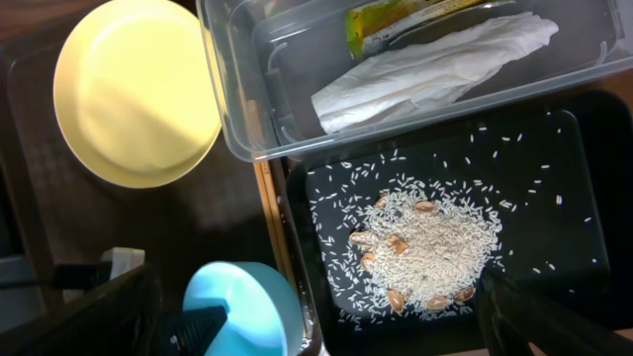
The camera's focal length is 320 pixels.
Image up/down needed from the tool axis for the yellow-green wrapper	up
in-plane offset from the gripper axis to the white napkin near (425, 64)	right 0.092 metres, then up 0.045 metres
remaining stroke from the fingertips to the black tray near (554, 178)	0.184 metres
approach-axis distance from the gripper tips to the white napkin	0.209 metres
viewer distance to the yellow-green wrapper	0.267 metres
